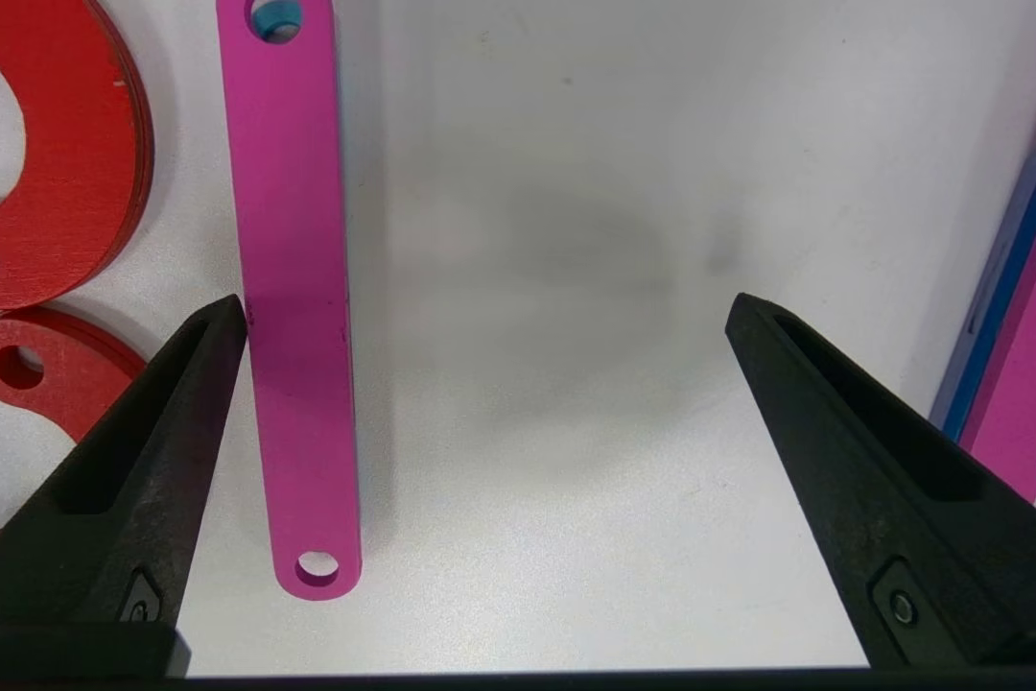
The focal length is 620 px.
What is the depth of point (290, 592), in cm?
14.5
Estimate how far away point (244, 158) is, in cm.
11.3
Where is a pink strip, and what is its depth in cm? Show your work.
Pixel: (296, 289)
Edge pixels: (245, 302), (347, 294)
Size in pixels = √((347 − 245)² + (302 − 294)²) = 102 px
Actual size ≈ 2.0 cm
Depth = focal length × actual size ÷ size in pixels = 620 × 2.0 ÷ 102 = 12.2 cm
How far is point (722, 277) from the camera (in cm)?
13.4
